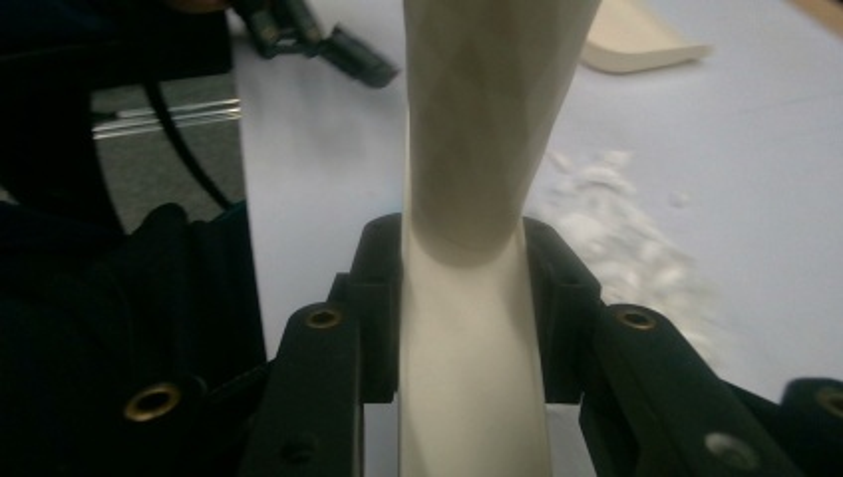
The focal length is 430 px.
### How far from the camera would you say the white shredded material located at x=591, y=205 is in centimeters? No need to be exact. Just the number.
25

